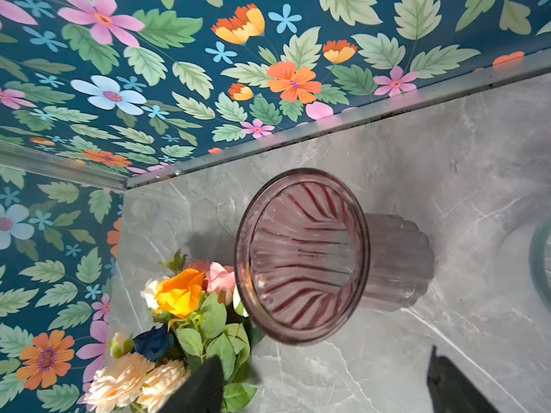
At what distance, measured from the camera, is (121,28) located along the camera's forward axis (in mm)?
339

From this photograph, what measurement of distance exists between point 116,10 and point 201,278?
0.317 m

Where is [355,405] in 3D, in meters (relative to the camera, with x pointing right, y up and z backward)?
(0.097, -0.225, -0.330)

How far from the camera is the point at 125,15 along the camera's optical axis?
0.324 metres

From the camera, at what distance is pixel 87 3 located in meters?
0.315

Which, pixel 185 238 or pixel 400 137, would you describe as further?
pixel 185 238

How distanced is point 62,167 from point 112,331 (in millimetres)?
355

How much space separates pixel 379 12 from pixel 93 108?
1.435 ft

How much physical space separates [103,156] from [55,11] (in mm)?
366

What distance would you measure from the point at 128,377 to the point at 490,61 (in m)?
0.583

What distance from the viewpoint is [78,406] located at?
71.9cm

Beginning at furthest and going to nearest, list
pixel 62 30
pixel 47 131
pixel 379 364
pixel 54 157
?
pixel 54 157, pixel 47 131, pixel 62 30, pixel 379 364

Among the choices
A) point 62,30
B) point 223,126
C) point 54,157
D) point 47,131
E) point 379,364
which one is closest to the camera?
point 379,364

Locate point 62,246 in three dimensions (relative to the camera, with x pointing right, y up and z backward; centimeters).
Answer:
(-46.9, -8.5, -73.8)

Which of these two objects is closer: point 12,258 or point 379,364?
point 379,364

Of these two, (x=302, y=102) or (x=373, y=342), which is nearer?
(x=373, y=342)

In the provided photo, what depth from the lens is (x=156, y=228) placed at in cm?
65.3

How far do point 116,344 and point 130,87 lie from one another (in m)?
0.339

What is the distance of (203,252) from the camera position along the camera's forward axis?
54.9 centimetres

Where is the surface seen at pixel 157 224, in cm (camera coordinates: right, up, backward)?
(-24.1, -3.7, -65.5)

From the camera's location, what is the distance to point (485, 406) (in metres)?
0.060

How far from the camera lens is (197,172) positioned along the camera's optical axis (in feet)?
1.995

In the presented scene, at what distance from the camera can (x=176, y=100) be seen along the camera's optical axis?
450 millimetres
